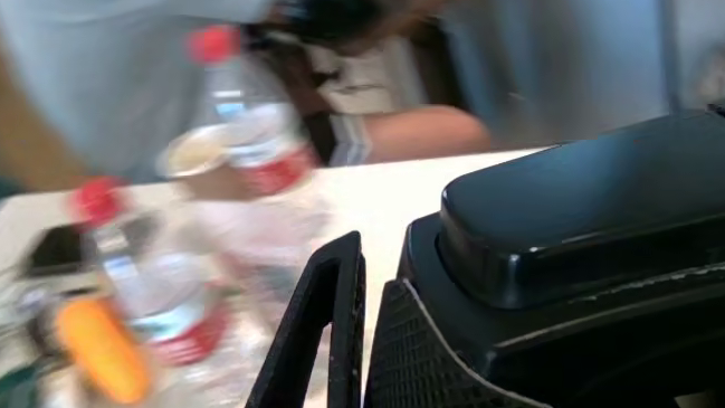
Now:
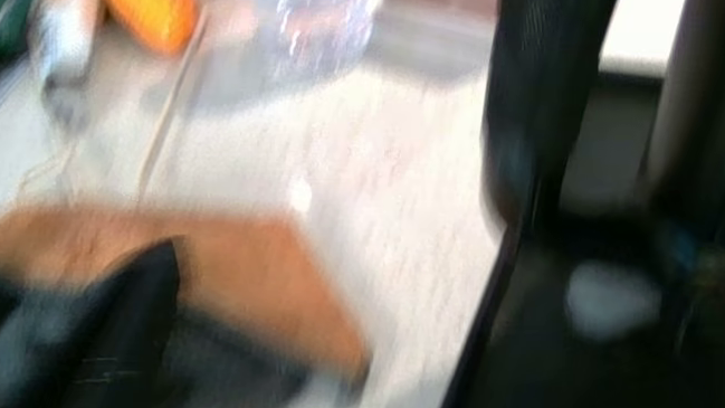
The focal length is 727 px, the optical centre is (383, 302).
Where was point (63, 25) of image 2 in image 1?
[60, 406]
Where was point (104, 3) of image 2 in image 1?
[86, 379]
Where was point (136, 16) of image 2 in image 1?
[108, 385]
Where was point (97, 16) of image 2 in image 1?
[83, 389]
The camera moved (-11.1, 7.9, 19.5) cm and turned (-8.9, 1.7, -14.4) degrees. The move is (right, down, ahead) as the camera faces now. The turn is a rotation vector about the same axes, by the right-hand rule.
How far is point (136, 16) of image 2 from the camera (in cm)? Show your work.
Match in image 1: (108, 385)
Lens distortion: small
With the camera's turn undone = (108, 385) rotated by (8.9, -1.7, 14.4) degrees = (85, 199)
Disparity in y = 199 - 16 = 183 px
Pixels from centre = 199 - 302 = -103 px
Depth = (focal length · move down - pixels from centre · move ahead) / disparity = (727 · 7.9 - (-103) · 19.5) / 183 = (5743.3 - (-2008.5)) / 183 = 7751.8 / 183 = 42.4 cm
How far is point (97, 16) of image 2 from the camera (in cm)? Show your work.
Match in image 1: (83, 389)
Lens distortion: small
With the camera's turn undone = (83, 389) rotated by (8.9, -1.7, 14.4) degrees = (59, 196)
Disparity in y = 196 - 16 = 180 px
Pixels from centre = 196 - 302 = -106 px
Depth = (focal length · move down - pixels from centre · move ahead) / disparity = (727 · 7.9 - (-106) · 19.5) / 180 = (5743.3 - (-2067)) / 180 = 7810.3 / 180 = 43.4 cm
